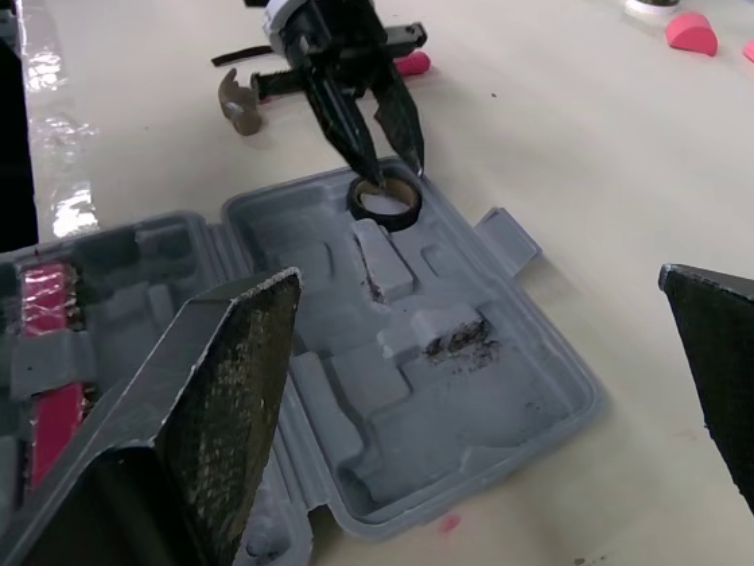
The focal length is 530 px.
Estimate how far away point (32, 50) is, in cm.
45.1
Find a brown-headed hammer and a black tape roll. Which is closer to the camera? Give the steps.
Brown-headed hammer: at (238, 101), depth ≈ 38.3 cm
Black tape roll: at (384, 216), depth ≈ 29.0 cm
Depths: 29.0 < 38.3
Closer: black tape roll
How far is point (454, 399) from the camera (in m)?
0.23
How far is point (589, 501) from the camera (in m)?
0.21
